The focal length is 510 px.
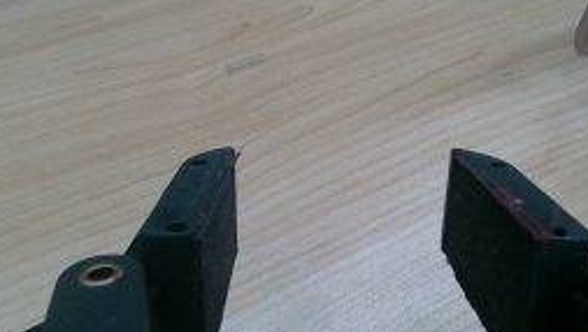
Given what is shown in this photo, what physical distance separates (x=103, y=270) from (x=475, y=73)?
0.722 ft

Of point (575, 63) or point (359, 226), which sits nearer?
point (359, 226)

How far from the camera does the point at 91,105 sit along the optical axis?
242 millimetres

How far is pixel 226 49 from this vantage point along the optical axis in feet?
0.896

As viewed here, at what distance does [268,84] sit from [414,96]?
2.78 inches

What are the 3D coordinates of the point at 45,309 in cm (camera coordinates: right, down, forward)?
(-8.0, 4.7, 16.3)

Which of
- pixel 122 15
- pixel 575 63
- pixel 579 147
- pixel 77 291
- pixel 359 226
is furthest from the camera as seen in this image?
pixel 122 15

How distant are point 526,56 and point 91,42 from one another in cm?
23.7

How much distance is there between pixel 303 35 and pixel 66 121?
5.17 inches

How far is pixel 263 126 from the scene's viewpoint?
8.85 inches

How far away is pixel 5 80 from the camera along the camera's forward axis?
26.2 centimetres

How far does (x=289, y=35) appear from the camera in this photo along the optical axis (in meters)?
0.281

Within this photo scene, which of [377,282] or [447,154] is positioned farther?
[447,154]

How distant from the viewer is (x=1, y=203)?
0.648ft

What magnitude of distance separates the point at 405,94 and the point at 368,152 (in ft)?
0.148

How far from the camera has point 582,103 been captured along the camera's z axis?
227 mm

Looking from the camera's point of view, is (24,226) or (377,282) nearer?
(377,282)

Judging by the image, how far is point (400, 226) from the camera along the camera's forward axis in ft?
0.592

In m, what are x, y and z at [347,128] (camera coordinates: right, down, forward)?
(0.023, -0.016, 0.222)

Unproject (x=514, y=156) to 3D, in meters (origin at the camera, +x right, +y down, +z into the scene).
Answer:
(0.090, -0.004, 0.204)

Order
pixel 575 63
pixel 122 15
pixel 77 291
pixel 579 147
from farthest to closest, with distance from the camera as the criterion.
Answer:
pixel 122 15 > pixel 575 63 > pixel 579 147 > pixel 77 291

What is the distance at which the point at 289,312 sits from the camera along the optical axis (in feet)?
0.519

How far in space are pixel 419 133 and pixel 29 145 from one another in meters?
0.171
